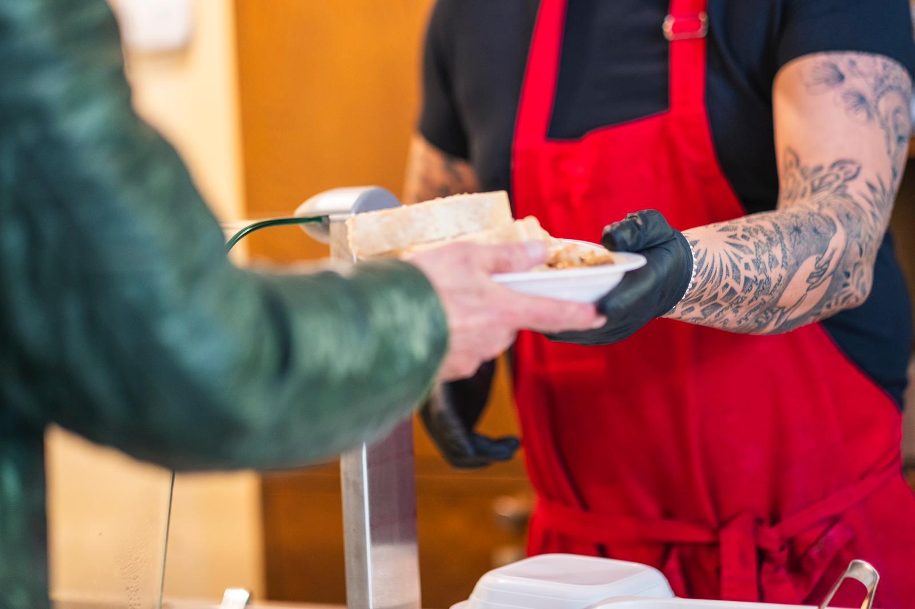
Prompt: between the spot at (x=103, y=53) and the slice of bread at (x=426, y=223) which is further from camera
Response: The slice of bread at (x=426, y=223).

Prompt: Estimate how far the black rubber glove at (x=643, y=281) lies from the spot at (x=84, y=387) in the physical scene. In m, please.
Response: 0.56m.

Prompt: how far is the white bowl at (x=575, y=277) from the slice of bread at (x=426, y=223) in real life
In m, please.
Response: 0.17m.

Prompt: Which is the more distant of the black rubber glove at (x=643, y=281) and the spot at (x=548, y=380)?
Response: The spot at (x=548, y=380).

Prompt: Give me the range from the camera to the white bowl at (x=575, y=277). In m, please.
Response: 1.17m.

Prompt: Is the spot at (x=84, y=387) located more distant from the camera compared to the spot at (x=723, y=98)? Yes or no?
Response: No.

